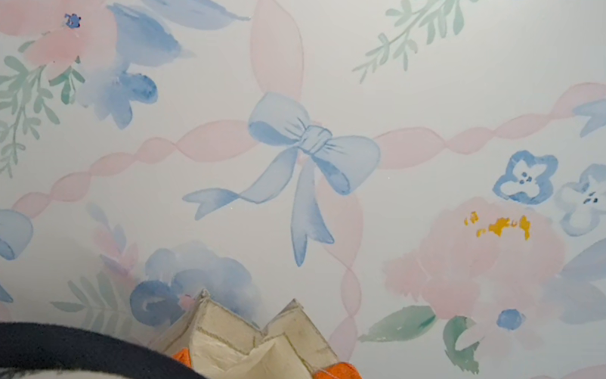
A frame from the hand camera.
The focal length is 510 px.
Judging by eye, the surface at 598,159 is 0.630m from the camera.
The surface at 507,128 sits 0.595m from the camera.
The surface at 533,177 is at a depth of 0.624m.
Between the surface at 363,371 and the surface at 384,110, the one more in the foreground is the surface at 384,110.
Relative to the camera, the surface at 595,241 sits at a depth of 0.671m.
